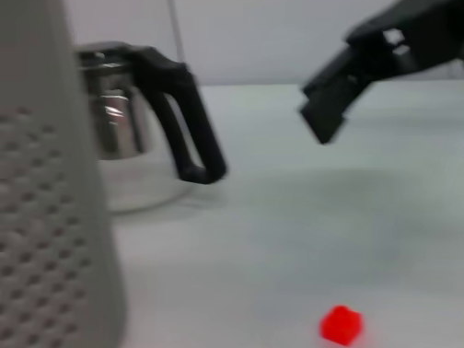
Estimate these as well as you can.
**How wide does the small red block at [341, 328] measure (inches)? Return JSON.**
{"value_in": 0.7}

**Report the depth value at the small red block at [341, 328]. Give it in inches. Return JSON.**
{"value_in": 10.8}

**Can you estimate how long the black handle at [160, 76] is (inches)? Return JSON.**
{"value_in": 4.3}

